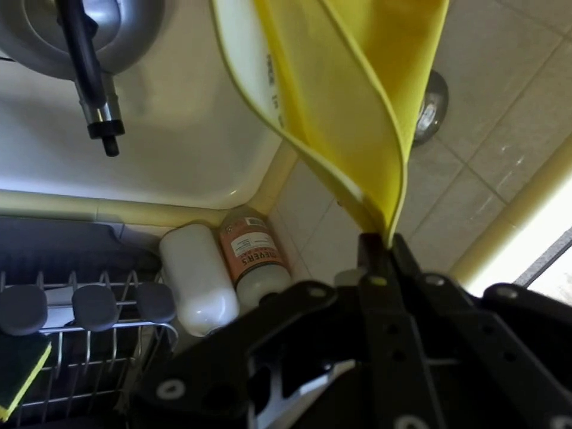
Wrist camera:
how much further back is the spot at column 520, row 223 compared to the spot at column 199, row 401
(in millimetres) Just the number.
Answer:
234
Estimate the camera's range to the spot at column 1, row 353. (in millimetres) Just the number.
Answer:
374
Say the depth of the spot at column 478, row 230. (in millimetres) Just the number.
Answer:
343
i need the depth for the spot at column 560, row 205
(in millimetres) Just the number.
Answer:
312
